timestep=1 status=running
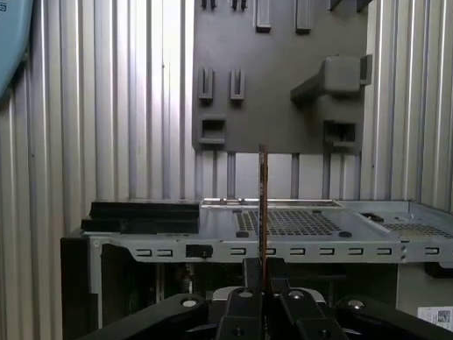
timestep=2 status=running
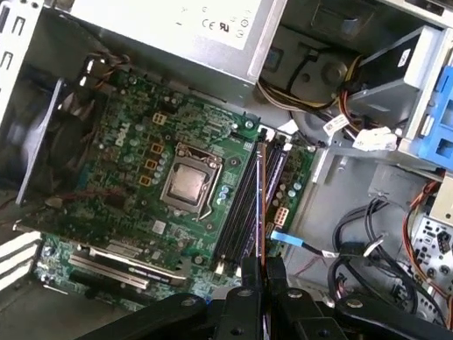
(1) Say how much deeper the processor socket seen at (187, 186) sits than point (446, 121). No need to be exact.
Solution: About 15 cm.
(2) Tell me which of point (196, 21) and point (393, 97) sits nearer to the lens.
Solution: Point (196, 21).
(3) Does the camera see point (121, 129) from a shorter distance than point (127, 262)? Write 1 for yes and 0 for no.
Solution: 0
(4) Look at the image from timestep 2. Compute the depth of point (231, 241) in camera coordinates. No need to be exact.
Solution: About 38 cm.
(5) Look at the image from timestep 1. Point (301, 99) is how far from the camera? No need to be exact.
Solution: About 39 cm.
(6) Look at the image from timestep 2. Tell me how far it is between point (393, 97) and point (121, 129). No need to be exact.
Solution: About 26 cm.
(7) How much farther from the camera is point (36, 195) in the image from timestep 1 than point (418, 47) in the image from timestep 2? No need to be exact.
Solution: 19 cm.
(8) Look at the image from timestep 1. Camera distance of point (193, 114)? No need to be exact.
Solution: About 41 cm.
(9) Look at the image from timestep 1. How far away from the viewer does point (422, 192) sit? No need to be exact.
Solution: About 43 cm.
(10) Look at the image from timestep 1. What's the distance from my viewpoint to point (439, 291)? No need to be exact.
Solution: About 28 cm.
